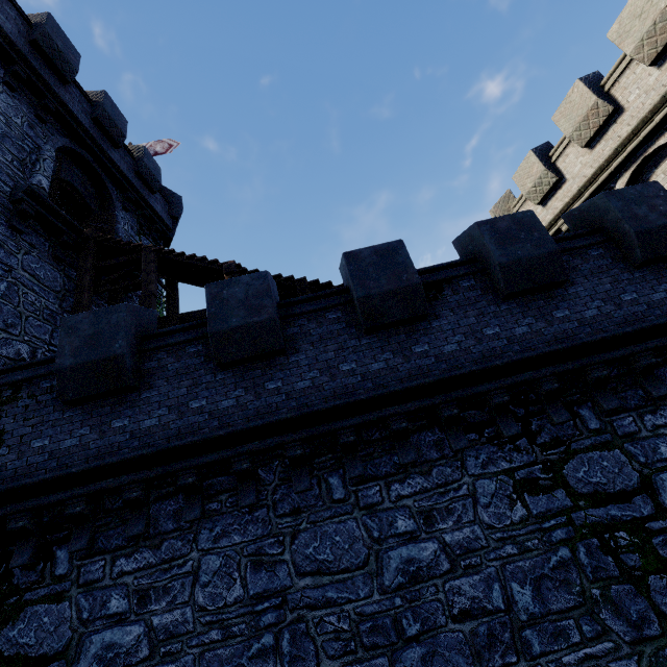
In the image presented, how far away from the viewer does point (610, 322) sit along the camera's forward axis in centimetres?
668

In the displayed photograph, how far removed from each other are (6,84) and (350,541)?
15.6 meters

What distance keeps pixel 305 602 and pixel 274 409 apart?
10.4 ft

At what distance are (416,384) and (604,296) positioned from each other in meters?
4.47

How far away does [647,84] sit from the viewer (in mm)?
9969

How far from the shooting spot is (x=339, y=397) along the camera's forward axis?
250 inches

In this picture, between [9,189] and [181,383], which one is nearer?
[181,383]

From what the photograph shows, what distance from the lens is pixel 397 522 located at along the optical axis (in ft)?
19.2

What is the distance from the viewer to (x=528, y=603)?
5258mm

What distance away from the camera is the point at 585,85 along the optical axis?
1122 cm

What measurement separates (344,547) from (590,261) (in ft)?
25.4

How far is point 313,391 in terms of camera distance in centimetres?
643

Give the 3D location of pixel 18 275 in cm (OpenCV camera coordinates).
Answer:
(-827, -152, 875)

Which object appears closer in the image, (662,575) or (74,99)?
(662,575)

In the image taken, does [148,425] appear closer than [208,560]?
No

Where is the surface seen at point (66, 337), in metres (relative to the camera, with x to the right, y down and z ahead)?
(-5.35, 0.07, 6.68)

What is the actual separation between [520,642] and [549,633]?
0.48 metres

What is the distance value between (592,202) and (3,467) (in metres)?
13.4

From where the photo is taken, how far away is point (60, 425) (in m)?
6.44

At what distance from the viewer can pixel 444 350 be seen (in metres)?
6.63

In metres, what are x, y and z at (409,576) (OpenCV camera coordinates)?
(1.25, 4.01, 5.50)

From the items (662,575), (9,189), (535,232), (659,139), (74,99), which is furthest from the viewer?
(74,99)

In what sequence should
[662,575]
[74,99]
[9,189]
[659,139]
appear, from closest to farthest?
1. [662,575]
2. [9,189]
3. [659,139]
4. [74,99]
